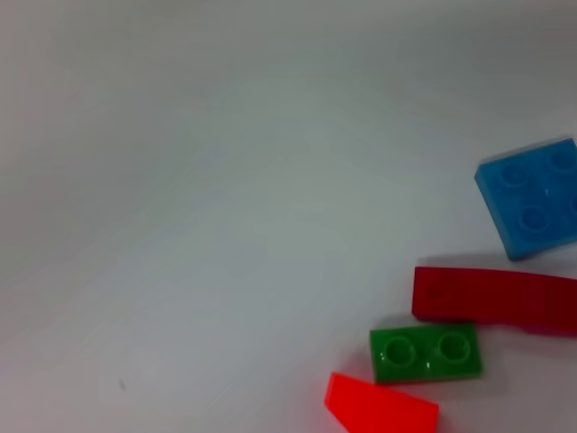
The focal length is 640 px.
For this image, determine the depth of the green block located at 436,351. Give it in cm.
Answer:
The depth is 19.5 centimetres.
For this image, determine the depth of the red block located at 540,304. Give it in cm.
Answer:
The depth is 19.5 centimetres.
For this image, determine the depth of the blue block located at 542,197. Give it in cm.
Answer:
The depth is 20.7 centimetres.
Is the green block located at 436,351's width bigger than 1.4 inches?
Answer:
No
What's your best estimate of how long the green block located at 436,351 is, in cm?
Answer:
Maybe 3.2 centimetres.
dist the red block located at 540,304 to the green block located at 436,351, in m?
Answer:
Best guess: 0.034 metres.
